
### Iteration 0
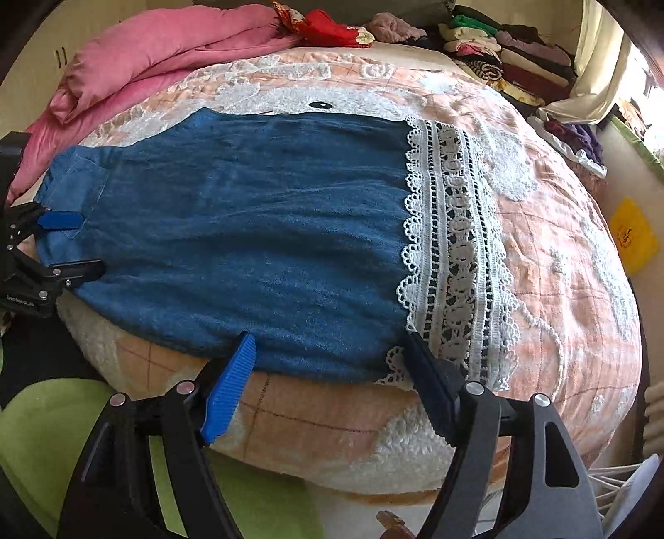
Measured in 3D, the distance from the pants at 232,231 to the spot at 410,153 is 143 mm.
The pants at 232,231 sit 143 mm from the camera.

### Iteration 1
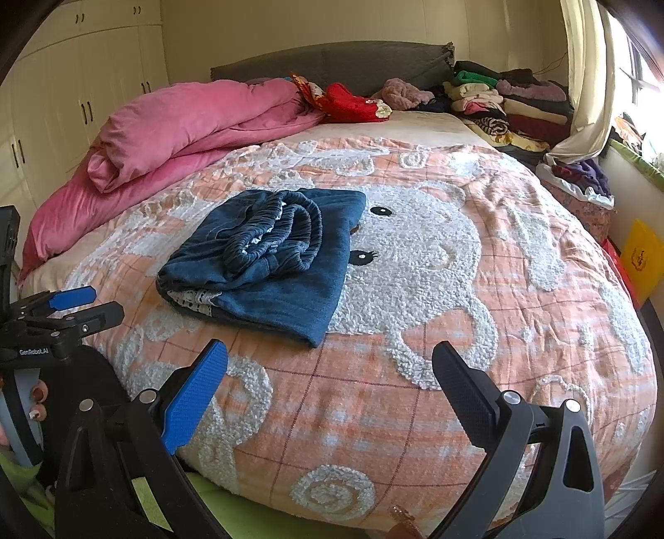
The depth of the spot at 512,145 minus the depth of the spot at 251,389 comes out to 941 mm.
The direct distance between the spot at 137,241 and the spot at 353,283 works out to 398 mm.
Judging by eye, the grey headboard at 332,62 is 1532 mm from the camera.
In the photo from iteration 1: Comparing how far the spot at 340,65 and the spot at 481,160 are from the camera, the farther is the spot at 340,65.
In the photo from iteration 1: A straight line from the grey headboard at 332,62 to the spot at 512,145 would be 1488 mm long.
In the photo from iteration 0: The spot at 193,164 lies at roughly 183 mm from the camera.
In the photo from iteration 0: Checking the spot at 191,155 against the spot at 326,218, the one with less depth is the spot at 326,218.
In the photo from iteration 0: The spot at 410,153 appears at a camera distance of 176 mm.
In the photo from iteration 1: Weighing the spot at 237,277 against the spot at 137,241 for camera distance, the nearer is the spot at 237,277.
